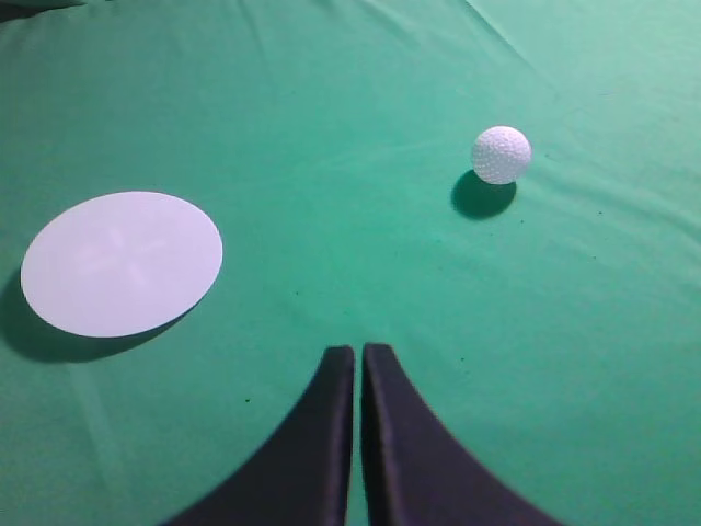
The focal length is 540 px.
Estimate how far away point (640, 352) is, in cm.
29.6
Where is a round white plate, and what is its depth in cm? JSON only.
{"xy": [125, 262], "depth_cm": 34.3}
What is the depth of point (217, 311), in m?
0.324
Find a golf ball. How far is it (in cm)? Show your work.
Pixel: (502, 152)
Endpoints: (472, 155), (531, 155)
Size in pixels = 531 - 472 = 59 px
True size ≈ 3.9 cm
Depth = focal length · true size / size in pixels = 540 · 3.9 / 59 = 35.7 cm
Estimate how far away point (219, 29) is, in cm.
55.5
